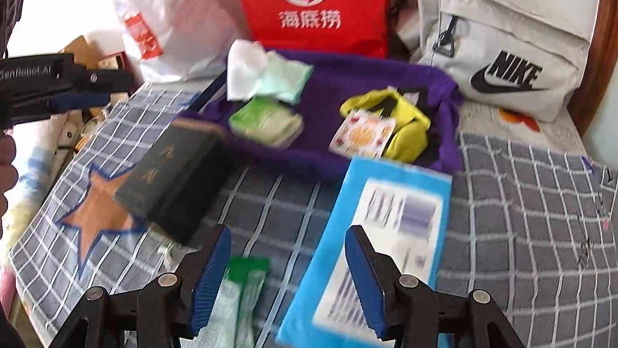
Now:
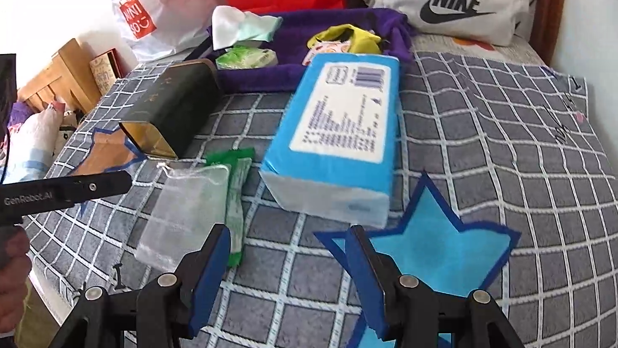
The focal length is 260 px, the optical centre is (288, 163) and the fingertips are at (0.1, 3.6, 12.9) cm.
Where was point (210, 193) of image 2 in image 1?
[218, 311]
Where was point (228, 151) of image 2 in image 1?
[239, 257]
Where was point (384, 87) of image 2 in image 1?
[432, 235]
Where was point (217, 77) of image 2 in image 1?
[229, 149]
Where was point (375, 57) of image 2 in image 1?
[426, 178]
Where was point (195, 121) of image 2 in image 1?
[201, 201]
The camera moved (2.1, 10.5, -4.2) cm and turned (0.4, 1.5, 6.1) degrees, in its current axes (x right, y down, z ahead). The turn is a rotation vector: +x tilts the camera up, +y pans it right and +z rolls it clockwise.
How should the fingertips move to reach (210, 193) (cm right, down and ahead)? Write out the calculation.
Match in image 1: (218, 311)
Lens distortion: too large to triangulate
Depth ≈ 23.1 cm
Right of the camera ≈ -7.1 cm
Down from the camera ≈ 2.7 cm
Offset = (right, down, depth) − fingertips = (-7.1, 2.7, 23.1) − (0.1, 3.6, 12.9) = (-7.2, -0.9, 10.2) cm
Between the fingers? no
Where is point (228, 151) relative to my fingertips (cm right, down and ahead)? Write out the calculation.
Match in image 1: (239, 257)
Lens distortion: small
Without the rotation = (239, 257) rotated by (-0.4, -1.5, -6.1) degrees = (242, 265)
Disparity in y = 265 − 151 = 114 px
Pixels from centre = 265 − 163 = 102 px
Depth = (focal length × move down − pixels from centre × move ahead) / disparity = (260 × 10.5 − 102 × (-4.2)) / 114 = (2730 − (-428.4)) / 114 = 3158.4 / 114 = 27.7 cm
Right of the camera ≈ -6.5 cm
Down from the camera ≈ -1.4 cm
Offset = (right, down, depth) − fingertips = (-6.5, -1.4, 27.7) − (0.1, 3.6, 12.9) = (-6.6, -5.0, 14.8) cm
Between the fingers? no
